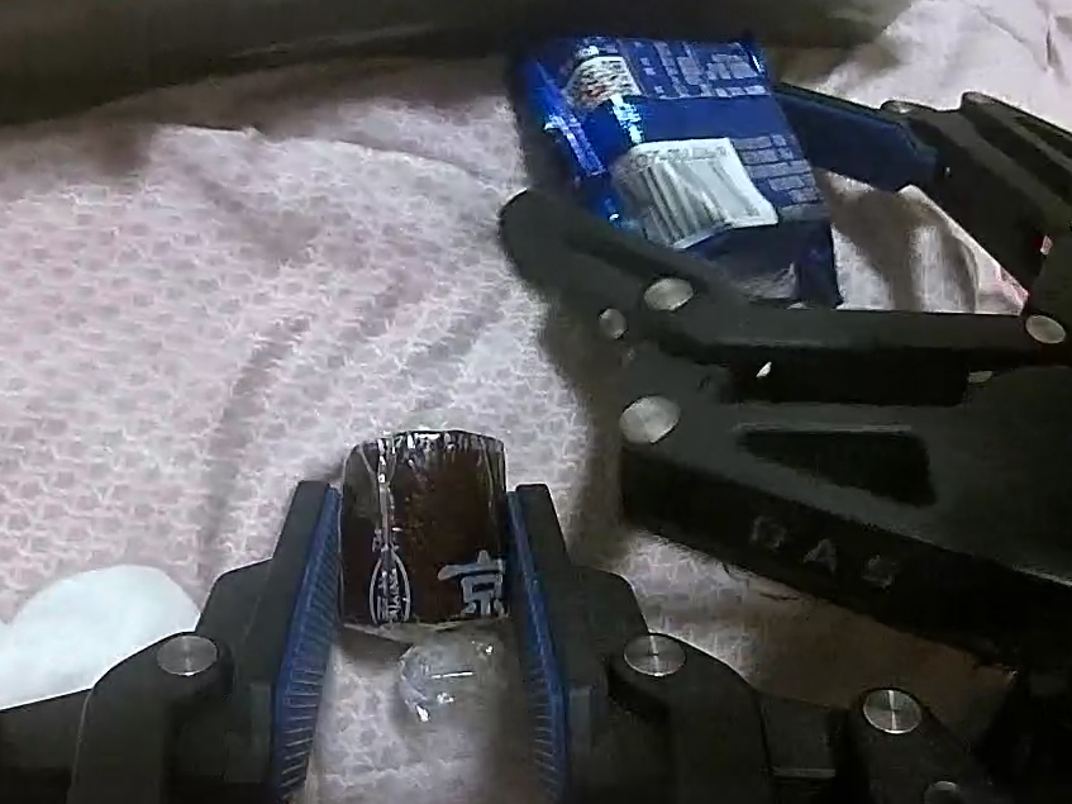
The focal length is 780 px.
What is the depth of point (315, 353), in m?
0.132
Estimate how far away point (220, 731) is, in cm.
6.9
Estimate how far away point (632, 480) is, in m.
0.101
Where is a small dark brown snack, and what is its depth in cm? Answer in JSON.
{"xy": [420, 498], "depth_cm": 10.8}
